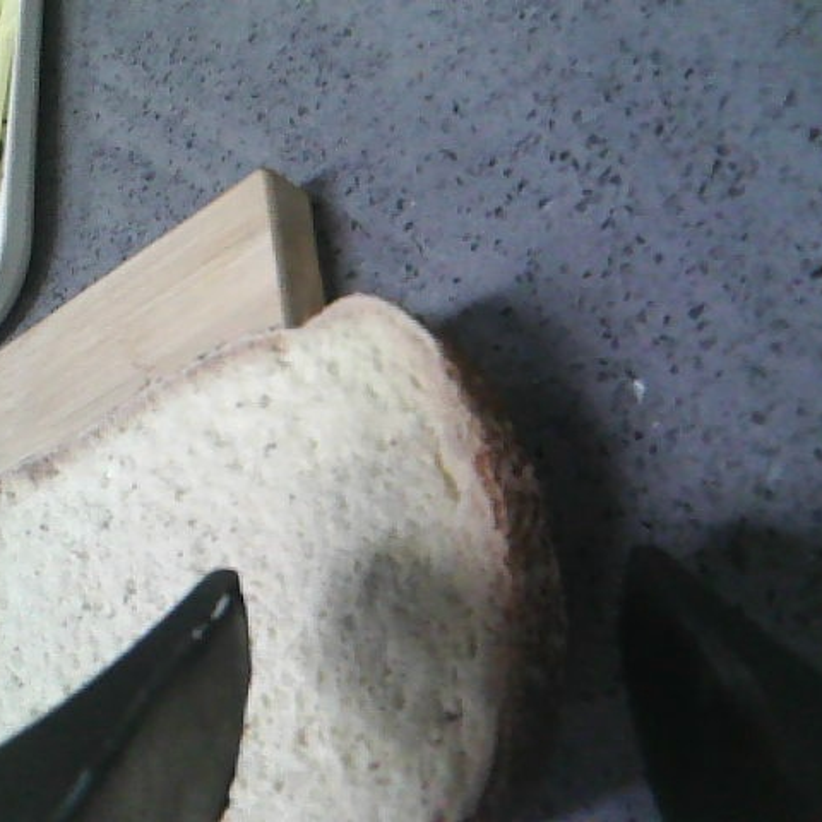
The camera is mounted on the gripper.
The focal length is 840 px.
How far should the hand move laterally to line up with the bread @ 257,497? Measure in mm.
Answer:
Approximately 34 mm to the left.
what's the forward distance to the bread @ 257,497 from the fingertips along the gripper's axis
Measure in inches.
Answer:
Roughly 1.6 in ahead of the tips.
